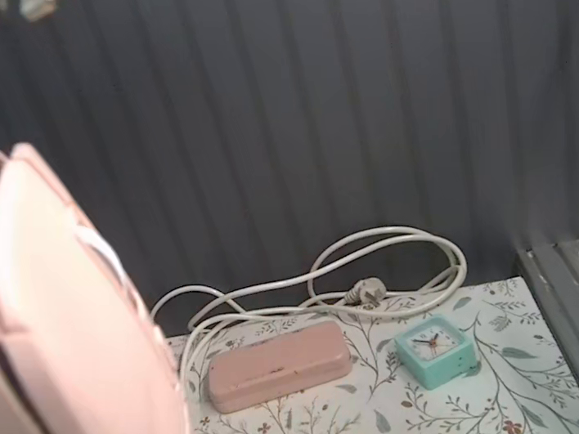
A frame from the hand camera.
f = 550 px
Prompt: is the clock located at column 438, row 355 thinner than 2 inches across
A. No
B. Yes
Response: A

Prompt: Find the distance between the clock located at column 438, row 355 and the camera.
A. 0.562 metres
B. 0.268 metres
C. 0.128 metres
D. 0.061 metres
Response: A

